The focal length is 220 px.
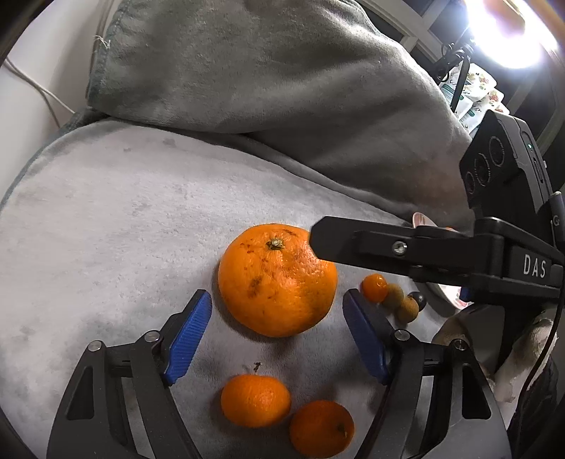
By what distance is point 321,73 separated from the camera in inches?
6.32

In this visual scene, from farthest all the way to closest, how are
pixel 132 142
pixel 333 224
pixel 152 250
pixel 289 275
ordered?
1. pixel 132 142
2. pixel 152 250
3. pixel 289 275
4. pixel 333 224

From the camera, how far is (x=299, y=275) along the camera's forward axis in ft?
0.35

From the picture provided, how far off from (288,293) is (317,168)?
0.21 metres

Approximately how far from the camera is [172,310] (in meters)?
0.11

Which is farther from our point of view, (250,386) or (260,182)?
(260,182)

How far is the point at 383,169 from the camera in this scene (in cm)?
25.7

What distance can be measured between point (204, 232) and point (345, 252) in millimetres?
108

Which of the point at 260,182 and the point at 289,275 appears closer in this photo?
the point at 289,275

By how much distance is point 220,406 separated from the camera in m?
0.09

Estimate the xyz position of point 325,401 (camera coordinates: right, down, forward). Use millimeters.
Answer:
(28, 100, 99)

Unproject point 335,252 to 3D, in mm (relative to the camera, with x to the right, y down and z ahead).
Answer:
(23, 7, 83)

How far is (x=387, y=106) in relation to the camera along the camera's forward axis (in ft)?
0.62

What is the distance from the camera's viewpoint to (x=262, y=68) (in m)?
0.16

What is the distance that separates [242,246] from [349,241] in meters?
0.06

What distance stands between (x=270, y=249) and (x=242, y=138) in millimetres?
164

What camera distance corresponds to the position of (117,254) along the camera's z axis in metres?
0.11

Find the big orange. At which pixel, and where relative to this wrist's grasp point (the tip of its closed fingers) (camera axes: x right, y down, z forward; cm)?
[277, 280], offset (0.0, -1.2, -2.6)
